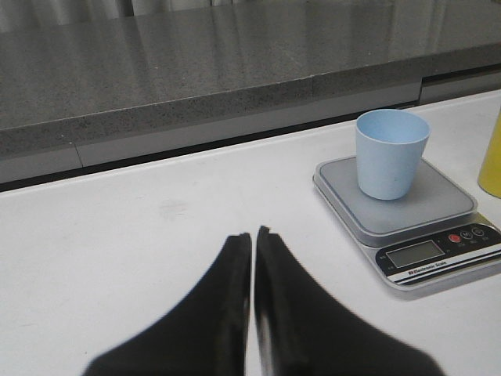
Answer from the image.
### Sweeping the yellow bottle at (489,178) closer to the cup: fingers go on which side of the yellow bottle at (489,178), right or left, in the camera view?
right

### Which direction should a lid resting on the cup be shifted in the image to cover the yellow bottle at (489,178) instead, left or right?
right

